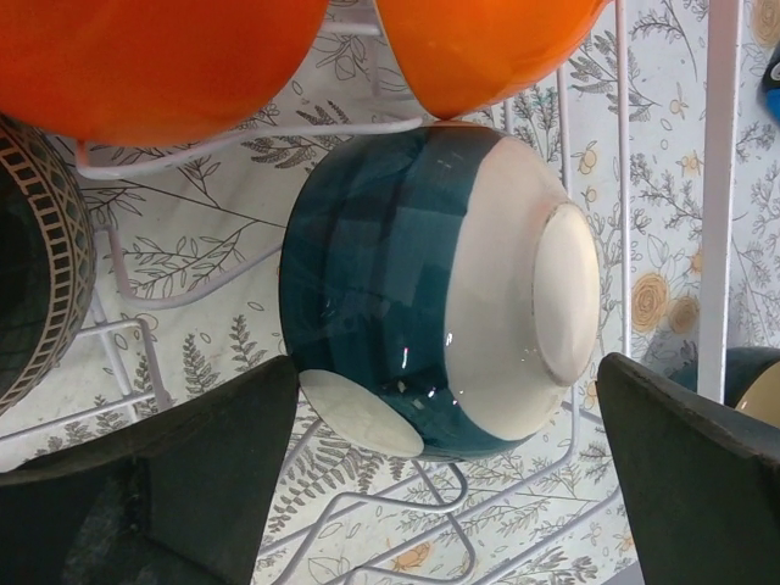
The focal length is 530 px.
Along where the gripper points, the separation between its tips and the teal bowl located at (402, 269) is 0.5 centimetres.
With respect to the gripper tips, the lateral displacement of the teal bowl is 1.0 centimetres left.
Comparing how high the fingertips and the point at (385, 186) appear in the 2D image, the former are lower.
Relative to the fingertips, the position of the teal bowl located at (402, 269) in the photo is higher.
